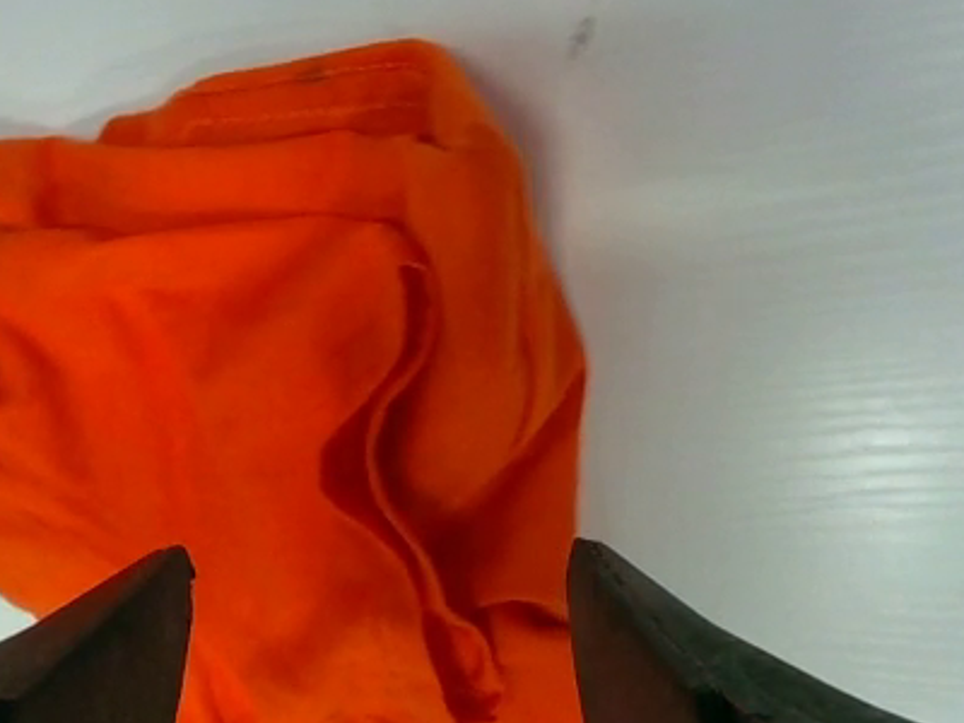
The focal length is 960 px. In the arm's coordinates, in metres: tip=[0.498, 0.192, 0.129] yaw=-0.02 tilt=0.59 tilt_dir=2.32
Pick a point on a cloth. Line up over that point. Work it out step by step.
Cloth: at (254, 326)
Where the gripper would land: (519, 403)
Offset right in the picture ≈ -0.074 m
Offset up in the picture ≈ 0.004 m
Picture right, in the arm's axes = (cos(yaw), sin(yaw)) = (cos(-0.02), sin(-0.02)) = (1.000, -0.020)
Picture up, in the arm's axes = (-sin(yaw), cos(yaw)) = (0.020, 1.000)
Move = offset right · picture right + offset up · picture up = -0.074 · (1.000, -0.020) + 0.004 · (0.020, 1.000) = (-0.074, 0.005) m
New position = tip + move = (0.498, 0.192) + (-0.074, 0.005) = (0.424, 0.197) m
Distance to move = √((-0.074)² + 0.005²) = 0.074 m
Already lined up (within 0.02 m)? 0.074 ≥ 0.02, so no
